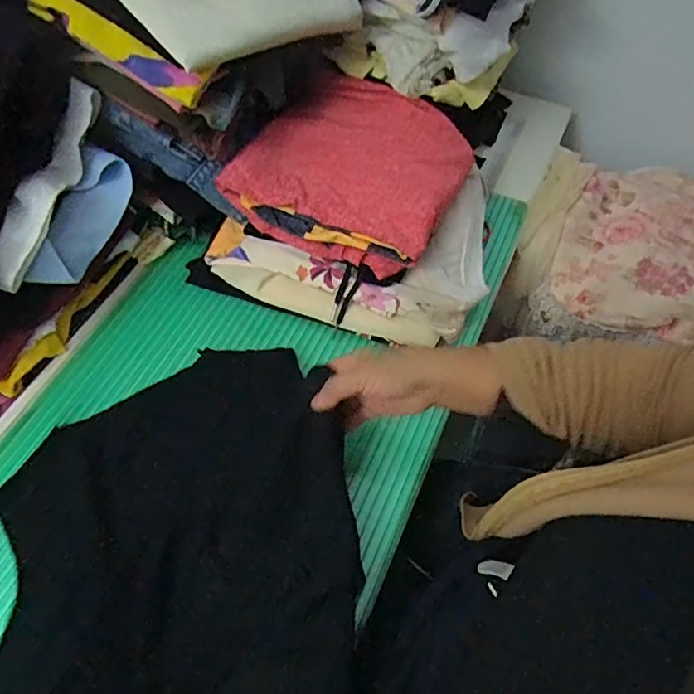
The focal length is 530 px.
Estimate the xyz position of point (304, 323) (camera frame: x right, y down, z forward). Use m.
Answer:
(-0.049, -0.026, 0.628)

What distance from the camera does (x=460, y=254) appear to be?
2.074ft

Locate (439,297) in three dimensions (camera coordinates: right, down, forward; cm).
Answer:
(10.7, -5.7, 61.2)

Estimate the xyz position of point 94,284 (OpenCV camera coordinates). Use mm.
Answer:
(-296, -72, 641)

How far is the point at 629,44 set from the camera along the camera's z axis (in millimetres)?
806

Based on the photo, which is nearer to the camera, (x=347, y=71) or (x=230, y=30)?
(x=230, y=30)

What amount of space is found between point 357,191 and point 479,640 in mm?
446

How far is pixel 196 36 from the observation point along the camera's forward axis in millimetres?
483

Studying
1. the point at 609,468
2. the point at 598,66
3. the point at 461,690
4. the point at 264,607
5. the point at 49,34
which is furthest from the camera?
the point at 598,66

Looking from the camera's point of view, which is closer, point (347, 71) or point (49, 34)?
point (49, 34)

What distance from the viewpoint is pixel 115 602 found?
0.466 meters

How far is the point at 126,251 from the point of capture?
0.652m

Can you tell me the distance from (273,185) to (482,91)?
11.15 inches

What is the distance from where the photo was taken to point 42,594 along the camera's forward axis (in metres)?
0.467

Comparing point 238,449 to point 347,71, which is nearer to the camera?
point 238,449

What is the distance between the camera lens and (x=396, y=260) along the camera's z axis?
1.862ft

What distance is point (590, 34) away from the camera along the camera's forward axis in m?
0.773

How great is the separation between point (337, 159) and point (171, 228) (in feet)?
0.725

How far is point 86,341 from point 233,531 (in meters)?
0.292

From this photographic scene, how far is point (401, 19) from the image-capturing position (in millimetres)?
603

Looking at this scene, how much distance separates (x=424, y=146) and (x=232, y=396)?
0.359m

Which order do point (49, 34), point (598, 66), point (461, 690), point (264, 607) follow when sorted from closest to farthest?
point (461, 690)
point (264, 607)
point (49, 34)
point (598, 66)

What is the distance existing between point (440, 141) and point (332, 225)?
0.575ft
